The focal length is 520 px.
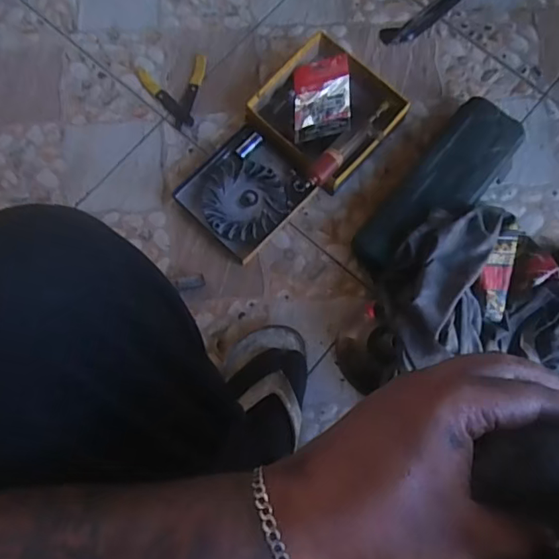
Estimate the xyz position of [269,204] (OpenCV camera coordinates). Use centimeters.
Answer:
(-1.3, -10.5, 72.8)

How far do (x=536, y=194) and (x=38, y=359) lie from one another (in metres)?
0.701

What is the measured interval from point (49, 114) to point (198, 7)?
0.923 feet

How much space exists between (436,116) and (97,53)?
51.9 centimetres

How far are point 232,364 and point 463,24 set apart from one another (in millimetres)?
624

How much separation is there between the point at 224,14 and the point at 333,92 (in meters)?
0.240

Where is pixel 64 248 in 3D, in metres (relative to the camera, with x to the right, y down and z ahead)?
(-0.123, -0.018, 0.298)

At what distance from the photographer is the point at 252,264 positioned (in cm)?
72.3

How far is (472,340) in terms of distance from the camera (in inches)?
24.41

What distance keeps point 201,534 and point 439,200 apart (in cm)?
56.6

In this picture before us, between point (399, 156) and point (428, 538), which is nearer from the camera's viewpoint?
point (428, 538)

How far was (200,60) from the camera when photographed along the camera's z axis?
2.575 ft

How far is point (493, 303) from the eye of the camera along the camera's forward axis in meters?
0.660

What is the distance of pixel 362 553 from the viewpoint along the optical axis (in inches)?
8.26

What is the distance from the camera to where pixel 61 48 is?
0.791 m

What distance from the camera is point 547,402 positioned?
0.729 ft

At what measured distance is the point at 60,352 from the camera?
289 mm

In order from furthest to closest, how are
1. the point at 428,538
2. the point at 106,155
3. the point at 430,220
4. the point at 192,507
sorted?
the point at 106,155 → the point at 430,220 → the point at 192,507 → the point at 428,538

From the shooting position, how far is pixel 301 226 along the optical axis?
736 mm

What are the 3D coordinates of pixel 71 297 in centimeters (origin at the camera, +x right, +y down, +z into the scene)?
(-11.7, 1.0, 29.3)

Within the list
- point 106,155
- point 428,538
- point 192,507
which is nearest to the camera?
point 428,538

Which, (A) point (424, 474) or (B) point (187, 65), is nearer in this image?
(A) point (424, 474)
